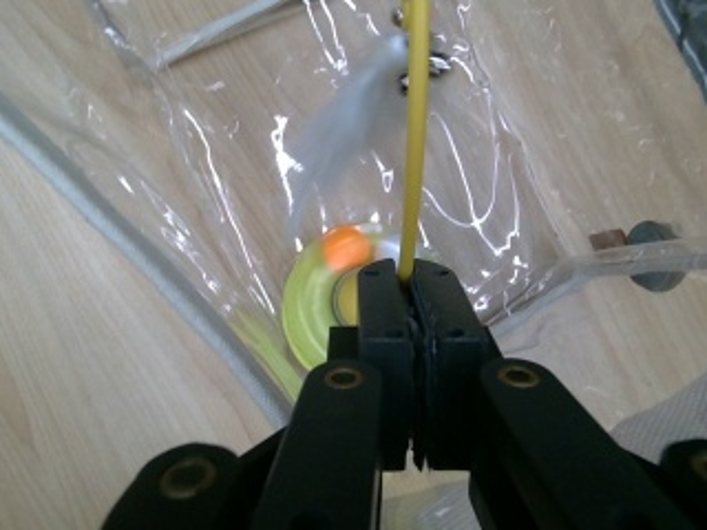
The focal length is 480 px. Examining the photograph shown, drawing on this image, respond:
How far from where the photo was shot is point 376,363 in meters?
0.082

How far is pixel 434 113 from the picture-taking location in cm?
30.2

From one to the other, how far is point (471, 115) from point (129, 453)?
0.290 m

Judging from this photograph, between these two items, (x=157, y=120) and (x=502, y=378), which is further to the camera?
(x=157, y=120)

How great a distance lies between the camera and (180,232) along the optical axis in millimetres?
284

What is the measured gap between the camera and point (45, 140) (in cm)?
27.9

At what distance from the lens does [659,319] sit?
0.315 meters

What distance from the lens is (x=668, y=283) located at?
317 millimetres

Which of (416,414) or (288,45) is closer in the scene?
(416,414)

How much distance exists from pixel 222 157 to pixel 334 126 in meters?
0.070

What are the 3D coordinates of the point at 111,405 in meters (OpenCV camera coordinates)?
(-0.138, 0.080, 0.277)

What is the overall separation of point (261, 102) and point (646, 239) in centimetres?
26.3

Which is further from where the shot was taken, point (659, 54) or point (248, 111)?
point (659, 54)

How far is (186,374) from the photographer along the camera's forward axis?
0.282 m

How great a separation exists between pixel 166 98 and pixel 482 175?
0.651 ft

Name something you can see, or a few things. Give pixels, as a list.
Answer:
- thin yellow rod (414, 133)

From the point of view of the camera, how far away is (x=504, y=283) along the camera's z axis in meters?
0.299

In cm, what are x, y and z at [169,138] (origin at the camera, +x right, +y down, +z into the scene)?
(-10.9, -7.5, 28.6)
